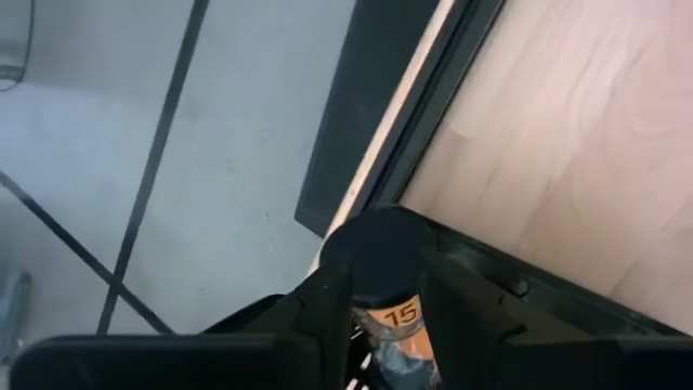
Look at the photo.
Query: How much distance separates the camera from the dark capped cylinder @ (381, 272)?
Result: 120 millimeters
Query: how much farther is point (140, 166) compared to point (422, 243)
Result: 1335 millimeters
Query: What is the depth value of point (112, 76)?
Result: 1469 millimeters
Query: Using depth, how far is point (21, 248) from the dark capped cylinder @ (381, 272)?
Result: 2573 millimeters
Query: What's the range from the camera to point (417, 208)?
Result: 198 millimeters
